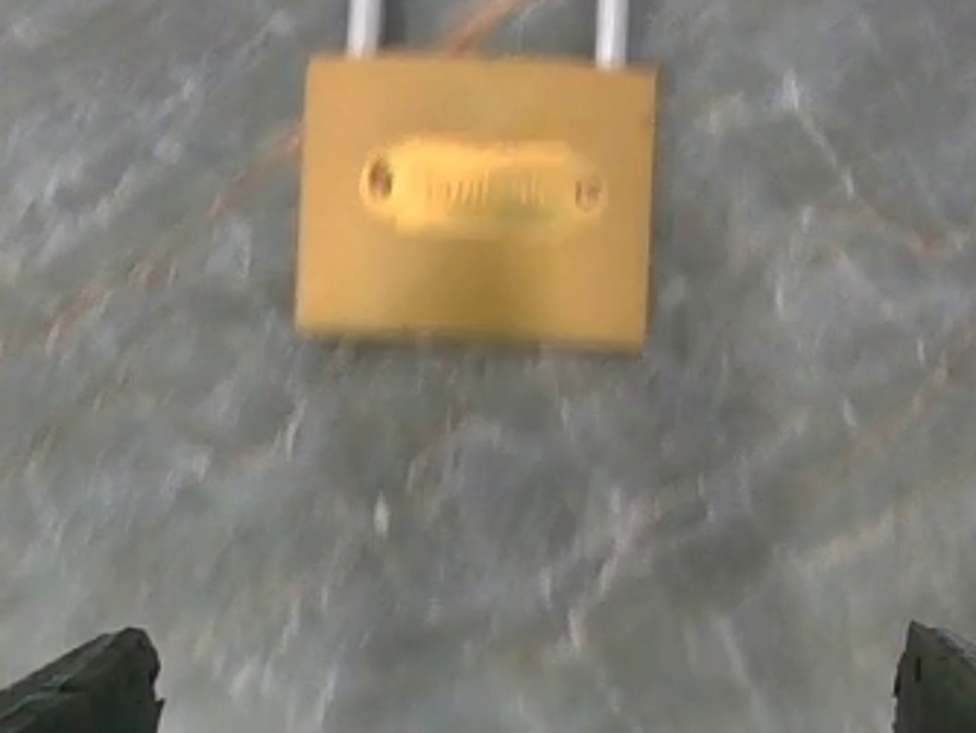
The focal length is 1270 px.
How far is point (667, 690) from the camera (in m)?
0.215
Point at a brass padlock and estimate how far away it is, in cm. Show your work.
Location: (474, 156)
Endpoints: (310, 66), (652, 80)
Size in the image = √((652 - 310)² + (80 - 66)²) = 342 px
Real size ≈ 5.5 cm
Depth = focal length × real size / size in the image = 1270 × 5.5 / 342 = 20.4 cm
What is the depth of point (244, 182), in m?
0.214
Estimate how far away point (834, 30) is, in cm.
21.6
